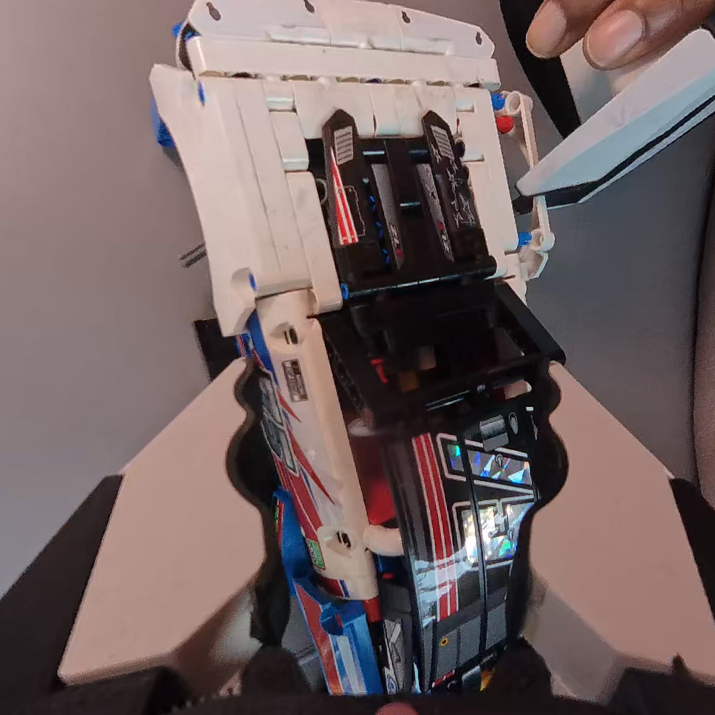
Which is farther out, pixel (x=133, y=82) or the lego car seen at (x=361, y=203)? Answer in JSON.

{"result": "pixel (x=133, y=82)"}

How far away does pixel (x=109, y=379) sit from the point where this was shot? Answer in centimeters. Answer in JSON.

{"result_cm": 16.4}

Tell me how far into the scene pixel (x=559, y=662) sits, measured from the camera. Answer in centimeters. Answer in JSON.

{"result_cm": 6.3}

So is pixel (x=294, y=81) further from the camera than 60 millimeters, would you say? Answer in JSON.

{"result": true}

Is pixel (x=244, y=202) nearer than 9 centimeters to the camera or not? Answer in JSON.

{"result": false}

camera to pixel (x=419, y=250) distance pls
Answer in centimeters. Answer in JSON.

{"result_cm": 15.3}

